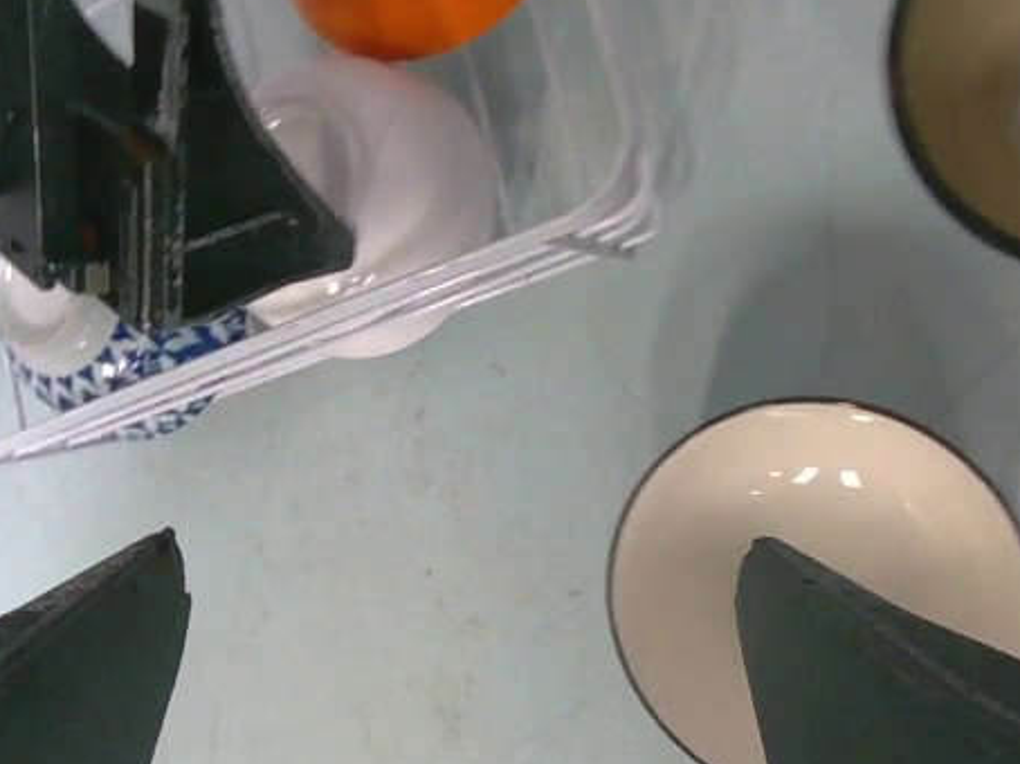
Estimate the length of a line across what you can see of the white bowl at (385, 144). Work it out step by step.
Real size ≈ 8.1 cm
Edge pixels: (306, 65), (389, 281)
Apparent size = √((389 − 306)² + (281 − 65)²) = 231 px
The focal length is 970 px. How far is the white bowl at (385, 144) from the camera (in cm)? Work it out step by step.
Depth = focal length × real size ÷ apparent size = 970 × 8.1 ÷ 231 = 34.0 cm
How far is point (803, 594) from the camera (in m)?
0.121
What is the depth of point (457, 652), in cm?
38.0
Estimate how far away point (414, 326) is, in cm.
35.2
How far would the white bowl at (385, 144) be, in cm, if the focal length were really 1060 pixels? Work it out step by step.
Depth = focal length × real size ÷ apparent size = 1060 × 8.1 ÷ 231 = 37.2 cm
